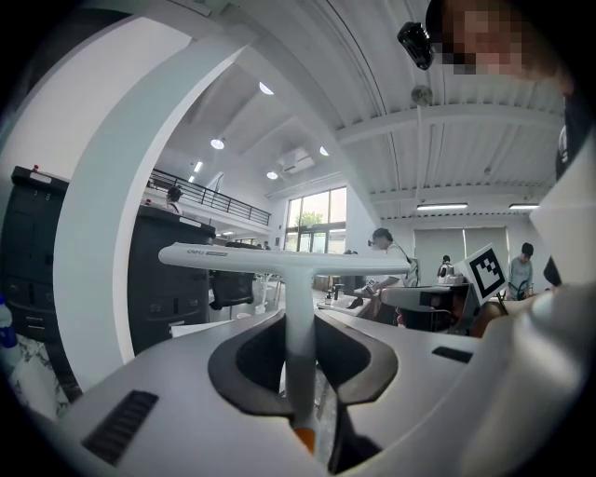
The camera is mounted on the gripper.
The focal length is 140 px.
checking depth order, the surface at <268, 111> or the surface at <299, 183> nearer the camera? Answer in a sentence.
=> Of the surface at <268, 111> and the surface at <299, 183>, nearest the camera position is the surface at <268, 111>.
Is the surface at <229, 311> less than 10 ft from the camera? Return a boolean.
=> True
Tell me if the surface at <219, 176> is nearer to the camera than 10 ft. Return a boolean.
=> False
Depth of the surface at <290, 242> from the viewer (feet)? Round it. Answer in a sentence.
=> Looking through the camera, the surface at <290, 242> is about 21 ft away.
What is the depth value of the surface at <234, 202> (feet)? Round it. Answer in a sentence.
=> In this image, the depth of the surface at <234, 202> is roughly 20 ft.
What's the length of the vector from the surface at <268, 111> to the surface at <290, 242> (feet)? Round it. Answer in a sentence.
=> Measured point to point, the surface at <268, 111> and the surface at <290, 242> are 17 ft apart.
